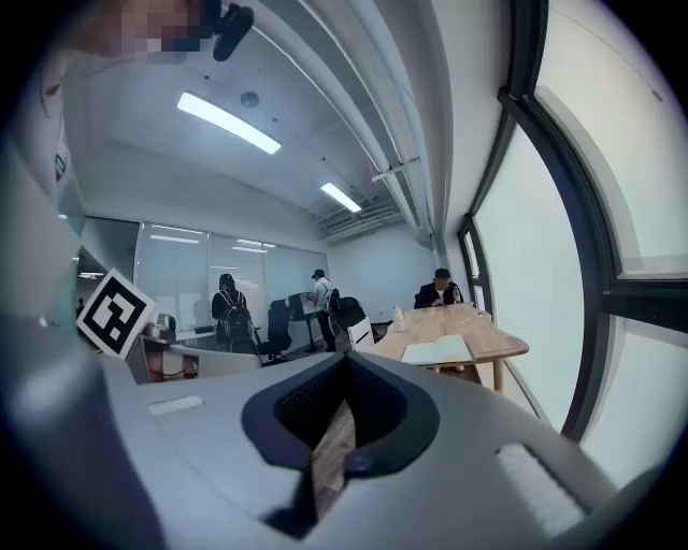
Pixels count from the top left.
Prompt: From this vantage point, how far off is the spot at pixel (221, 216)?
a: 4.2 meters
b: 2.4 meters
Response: b

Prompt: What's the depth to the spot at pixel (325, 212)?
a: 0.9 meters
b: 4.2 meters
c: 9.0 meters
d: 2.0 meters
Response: b

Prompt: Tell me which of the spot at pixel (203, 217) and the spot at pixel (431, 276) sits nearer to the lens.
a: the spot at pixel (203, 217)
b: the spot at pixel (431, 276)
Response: a

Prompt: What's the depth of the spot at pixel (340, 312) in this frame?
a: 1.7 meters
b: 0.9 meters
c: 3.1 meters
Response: a

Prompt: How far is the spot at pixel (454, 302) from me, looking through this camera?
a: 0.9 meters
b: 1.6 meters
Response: b

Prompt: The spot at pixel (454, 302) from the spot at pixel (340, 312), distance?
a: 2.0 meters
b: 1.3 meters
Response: b

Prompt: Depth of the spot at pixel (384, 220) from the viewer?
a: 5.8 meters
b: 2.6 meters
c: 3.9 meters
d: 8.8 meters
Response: c

